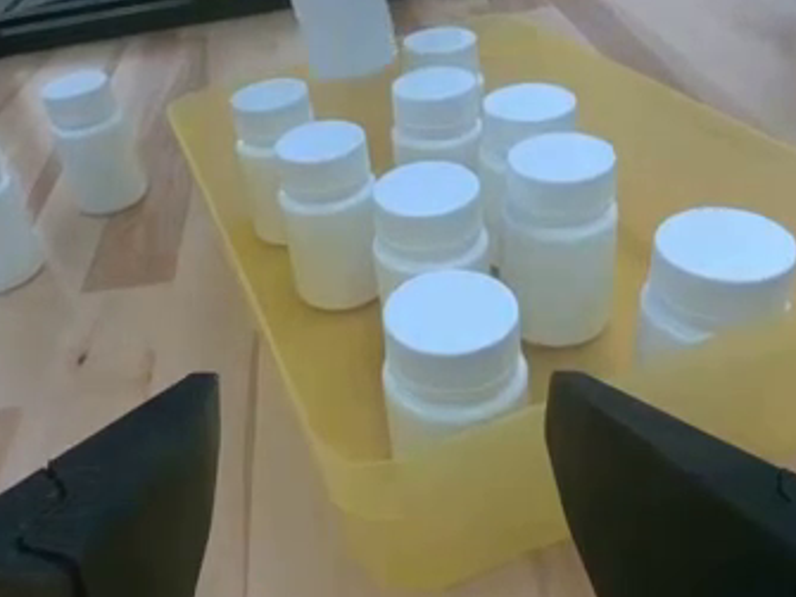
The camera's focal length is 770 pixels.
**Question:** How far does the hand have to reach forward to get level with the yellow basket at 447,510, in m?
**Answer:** 0.064 m along the approach axis.

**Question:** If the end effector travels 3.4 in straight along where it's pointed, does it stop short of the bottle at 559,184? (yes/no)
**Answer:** Yes

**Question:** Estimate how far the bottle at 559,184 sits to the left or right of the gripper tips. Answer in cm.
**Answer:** Looks like 6.9 cm right.

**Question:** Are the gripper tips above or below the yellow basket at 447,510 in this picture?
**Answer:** The gripper tips appear above the yellow basket at 447,510 in the picture.

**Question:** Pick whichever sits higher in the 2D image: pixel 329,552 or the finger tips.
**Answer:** In the 2D image, the finger tips appear higher than pixel 329,552.

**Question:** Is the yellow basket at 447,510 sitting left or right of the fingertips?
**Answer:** Should be right.

